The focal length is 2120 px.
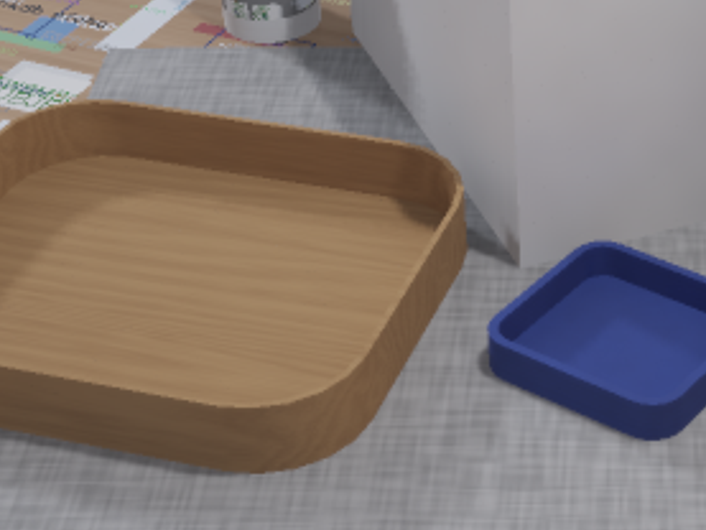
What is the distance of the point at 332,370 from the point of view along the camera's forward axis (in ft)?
3.175

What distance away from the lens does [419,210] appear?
1.068 meters

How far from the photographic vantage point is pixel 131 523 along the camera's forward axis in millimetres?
900

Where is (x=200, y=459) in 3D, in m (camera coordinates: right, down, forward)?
(-0.065, 0.083, 0.924)

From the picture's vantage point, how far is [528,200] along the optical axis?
3.295ft

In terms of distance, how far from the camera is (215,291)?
1.025 meters

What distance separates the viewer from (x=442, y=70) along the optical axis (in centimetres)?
107.2

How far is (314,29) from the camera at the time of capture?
1.238m

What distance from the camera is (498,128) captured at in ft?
3.295

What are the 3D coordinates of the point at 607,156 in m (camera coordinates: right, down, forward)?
(0.121, -0.051, 1.006)

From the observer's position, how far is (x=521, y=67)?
962mm
